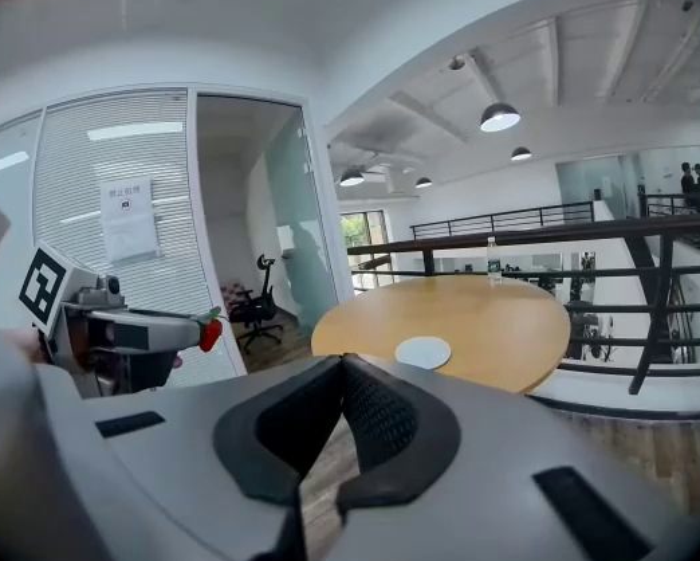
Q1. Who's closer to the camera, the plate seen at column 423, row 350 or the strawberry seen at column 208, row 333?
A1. strawberry

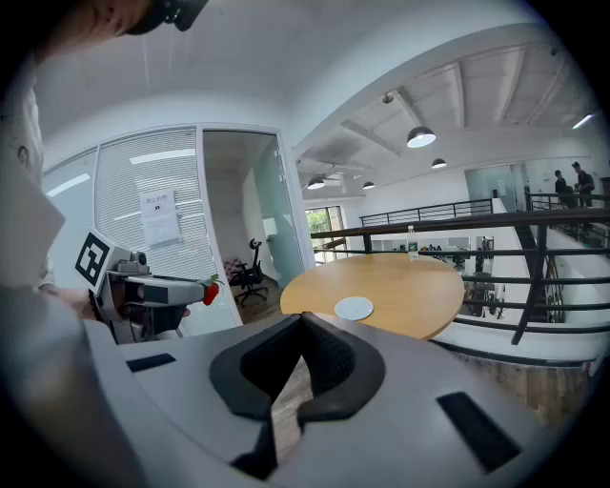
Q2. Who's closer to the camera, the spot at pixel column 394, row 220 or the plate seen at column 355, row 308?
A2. plate seen at column 355, row 308

